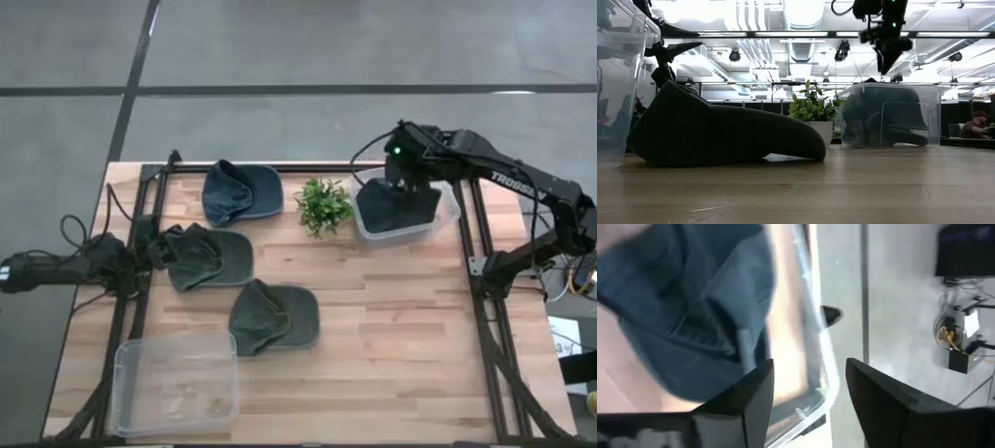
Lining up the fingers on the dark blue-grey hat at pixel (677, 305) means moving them 0.146 meters to the left and 0.007 meters up.
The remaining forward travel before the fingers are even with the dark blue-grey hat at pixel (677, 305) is 0.133 meters.
